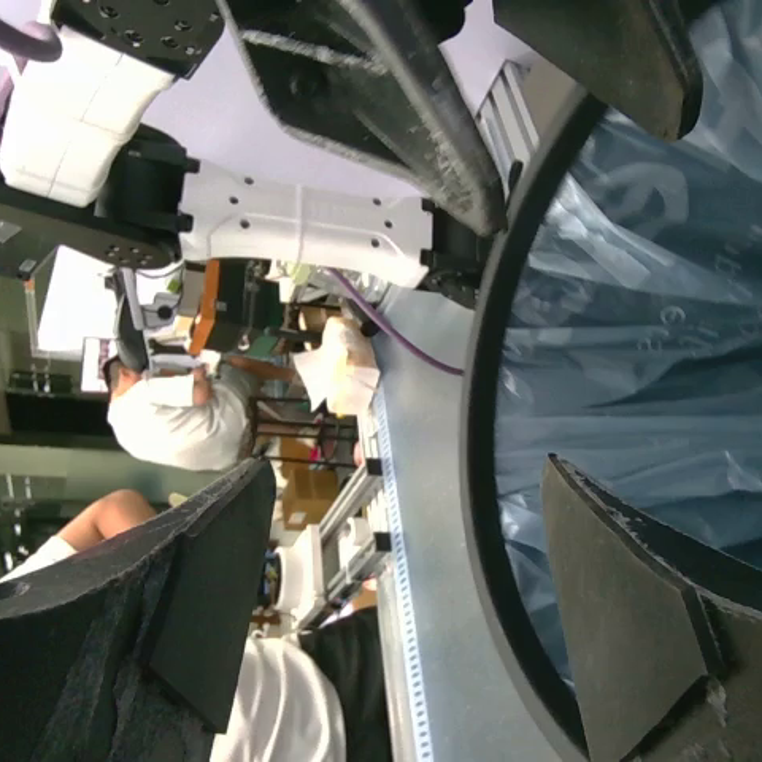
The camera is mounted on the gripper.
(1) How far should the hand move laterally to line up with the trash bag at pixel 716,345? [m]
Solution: Approximately 0.116 metres to the right.
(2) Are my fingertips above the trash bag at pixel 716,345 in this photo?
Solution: No.
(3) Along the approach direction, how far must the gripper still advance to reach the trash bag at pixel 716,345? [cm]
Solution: 8.2 centimetres more.
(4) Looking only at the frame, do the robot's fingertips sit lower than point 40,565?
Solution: No.
